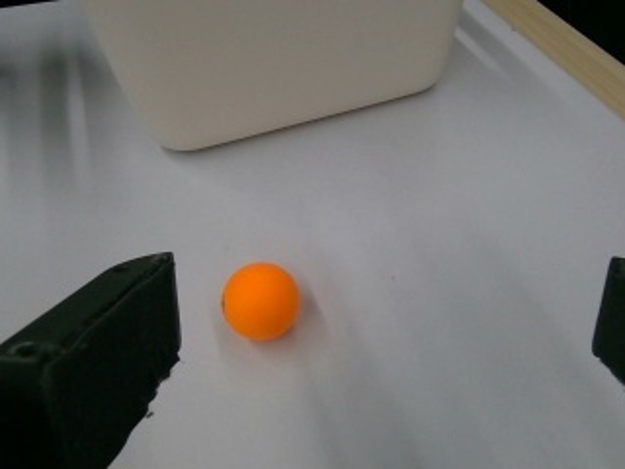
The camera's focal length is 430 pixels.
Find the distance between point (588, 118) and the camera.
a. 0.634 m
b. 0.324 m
b. 0.324 m
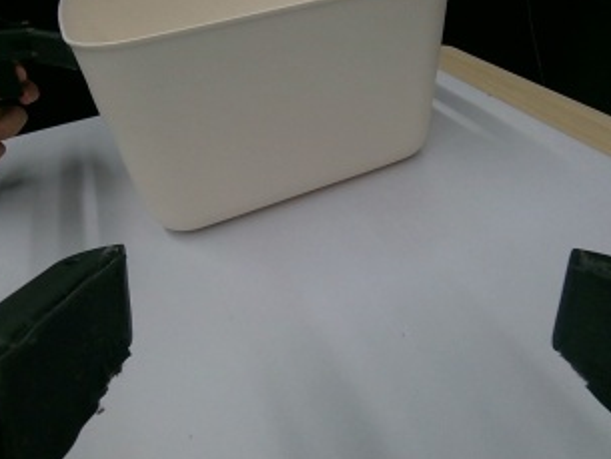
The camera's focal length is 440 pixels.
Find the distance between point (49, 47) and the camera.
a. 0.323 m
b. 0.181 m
a. 0.323 m
